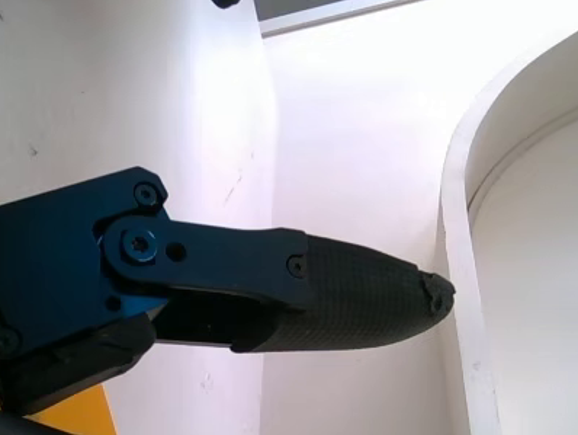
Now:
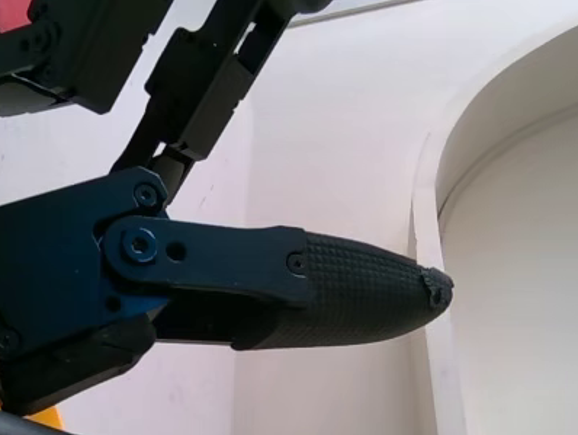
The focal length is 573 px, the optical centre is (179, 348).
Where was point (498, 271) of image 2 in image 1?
[530, 264]
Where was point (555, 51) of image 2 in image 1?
out of view
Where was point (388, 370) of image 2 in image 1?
[417, 364]
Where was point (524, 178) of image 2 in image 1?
[557, 169]
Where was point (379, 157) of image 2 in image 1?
[406, 151]
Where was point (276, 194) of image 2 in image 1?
[302, 189]
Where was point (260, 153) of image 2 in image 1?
[285, 149]
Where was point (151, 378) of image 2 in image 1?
[182, 365]
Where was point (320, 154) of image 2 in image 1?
[345, 150]
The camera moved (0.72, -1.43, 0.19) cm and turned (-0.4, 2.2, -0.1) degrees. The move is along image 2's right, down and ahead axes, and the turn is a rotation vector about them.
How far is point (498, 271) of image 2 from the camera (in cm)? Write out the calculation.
Same point in image 1: (530, 264)
Lens distortion: small
Corrected for the turn = (530, 264) rotated by (0.4, -2.2, 0.1) degrees = (501, 262)
Disparity in y = 262 - 271 = -9 px, too small to triangulate
Depth by eye: about 91.9 cm
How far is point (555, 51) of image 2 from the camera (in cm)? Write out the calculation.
Same point in image 1: out of view, so can't triangulate
Depth by eye: about 92.9 cm
